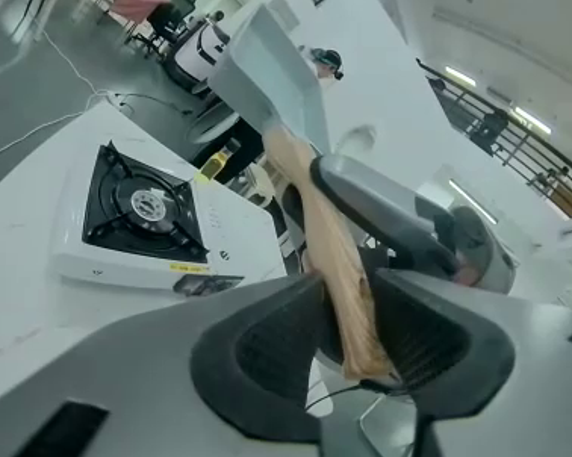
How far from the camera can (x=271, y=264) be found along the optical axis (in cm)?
70.7

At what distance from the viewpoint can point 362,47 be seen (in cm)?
223.4

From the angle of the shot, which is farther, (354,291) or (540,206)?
(540,206)

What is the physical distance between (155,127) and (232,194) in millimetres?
1755

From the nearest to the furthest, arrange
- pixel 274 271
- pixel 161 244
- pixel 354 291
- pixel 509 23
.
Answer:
pixel 354 291 → pixel 161 244 → pixel 274 271 → pixel 509 23

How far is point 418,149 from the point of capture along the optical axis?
1.873 meters

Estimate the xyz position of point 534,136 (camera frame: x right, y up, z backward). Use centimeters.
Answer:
(394.1, 121.6, -209.8)

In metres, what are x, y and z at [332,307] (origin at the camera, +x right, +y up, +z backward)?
(0.021, -0.040, -0.114)

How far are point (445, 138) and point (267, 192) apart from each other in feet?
5.881

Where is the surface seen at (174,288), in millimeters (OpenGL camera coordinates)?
(-194, -108, -409)

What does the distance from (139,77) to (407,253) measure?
317.0cm

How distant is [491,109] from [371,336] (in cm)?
462.4

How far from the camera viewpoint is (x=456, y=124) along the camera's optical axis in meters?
2.865

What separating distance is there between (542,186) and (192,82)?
585.3 cm

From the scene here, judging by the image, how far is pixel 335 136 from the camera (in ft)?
7.778

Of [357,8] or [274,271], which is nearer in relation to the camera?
[274,271]

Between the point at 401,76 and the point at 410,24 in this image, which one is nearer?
the point at 401,76

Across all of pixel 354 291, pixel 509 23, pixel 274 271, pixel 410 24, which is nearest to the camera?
pixel 354 291

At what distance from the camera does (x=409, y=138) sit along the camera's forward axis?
1919mm

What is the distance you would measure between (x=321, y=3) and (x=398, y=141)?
3.391 meters

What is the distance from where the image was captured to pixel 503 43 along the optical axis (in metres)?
2.301

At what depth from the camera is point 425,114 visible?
181.4cm

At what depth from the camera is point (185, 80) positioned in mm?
2773
